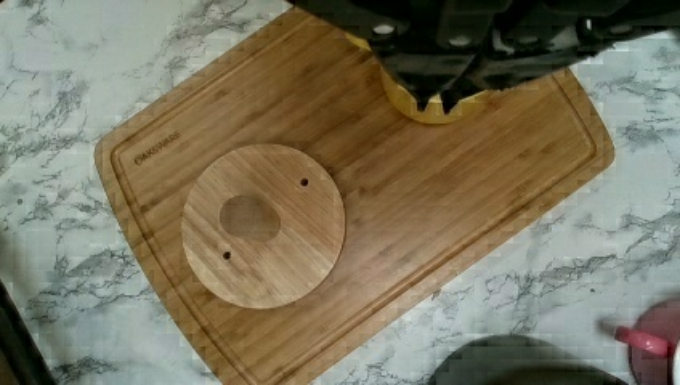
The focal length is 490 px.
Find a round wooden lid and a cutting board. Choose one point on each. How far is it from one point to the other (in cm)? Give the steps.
Round wooden lid: at (263, 225), depth: about 37.7 cm
Cutting board: at (448, 199), depth: about 44.6 cm
Difference across the image: about 15.6 cm
Depth difference = 44.6 - 37.7 = 6.9 cm
Straight-line distance = sqrt(difference across the image^2 + depth difference^2) = sqrt(15.6^2 + 6.9^2) = 17.1 cm
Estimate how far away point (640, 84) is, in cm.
46.3
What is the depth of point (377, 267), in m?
0.44
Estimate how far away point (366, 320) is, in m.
0.43
